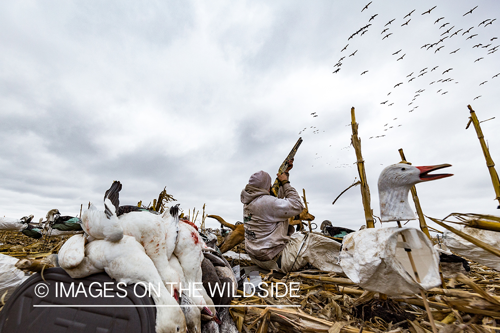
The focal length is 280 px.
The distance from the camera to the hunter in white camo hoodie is 224.5 cm.
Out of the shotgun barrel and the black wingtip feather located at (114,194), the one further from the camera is the shotgun barrel.
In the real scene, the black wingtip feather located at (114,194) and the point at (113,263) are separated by 27.1 cm, point to point.
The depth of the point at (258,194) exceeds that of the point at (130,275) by 140.4 cm.
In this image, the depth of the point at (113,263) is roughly 89.2 cm.
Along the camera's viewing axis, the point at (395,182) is 96.0 cm out.
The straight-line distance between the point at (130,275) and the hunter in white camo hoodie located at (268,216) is 144.5 cm.
